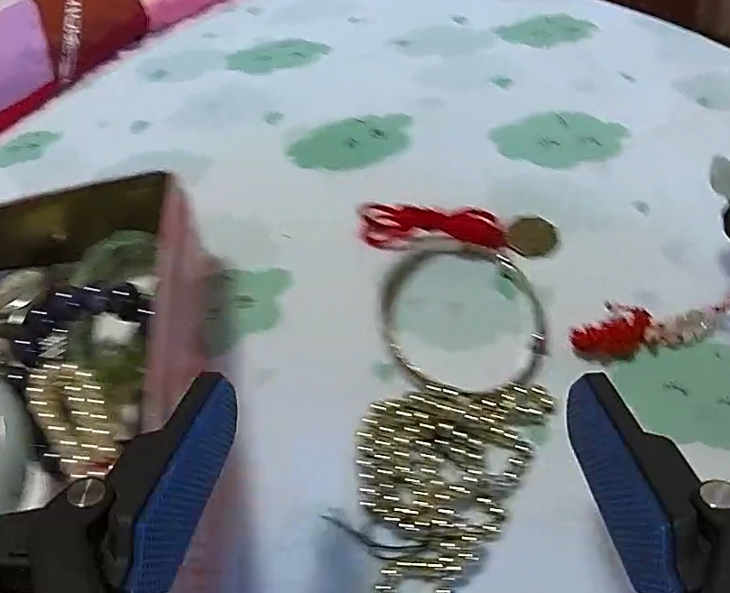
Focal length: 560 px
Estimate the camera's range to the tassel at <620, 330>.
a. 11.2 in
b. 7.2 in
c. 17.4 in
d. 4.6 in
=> b
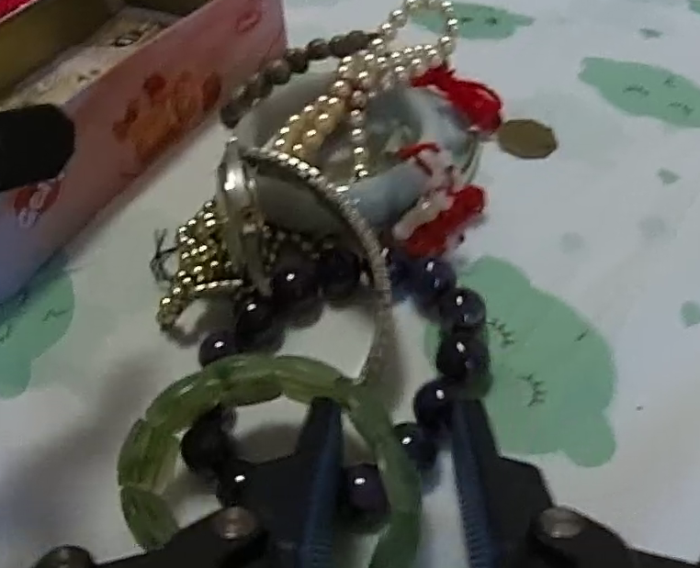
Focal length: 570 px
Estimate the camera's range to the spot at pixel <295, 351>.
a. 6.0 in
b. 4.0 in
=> a
